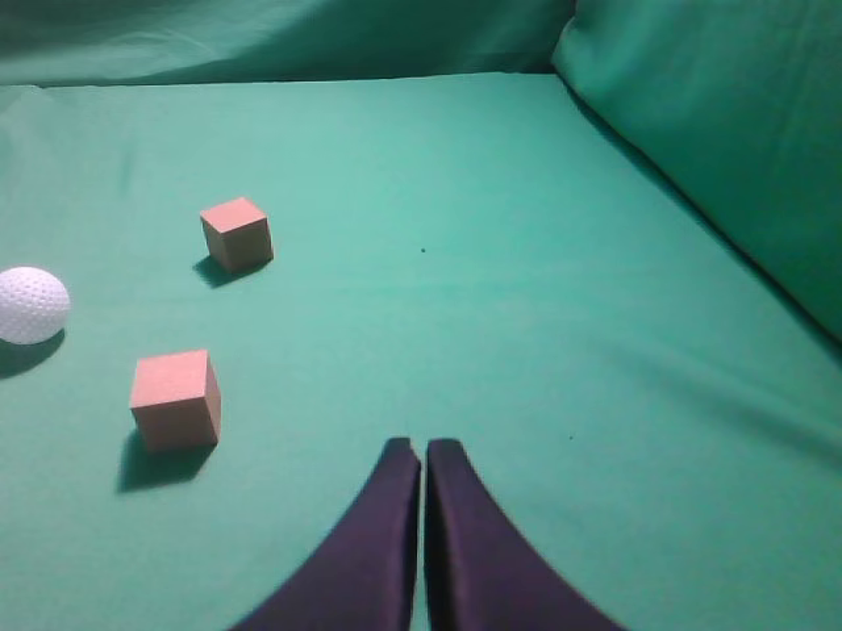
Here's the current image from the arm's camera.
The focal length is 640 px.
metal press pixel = no metal press in this image
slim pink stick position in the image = slim pink stick not found
ball pixel = (29, 303)
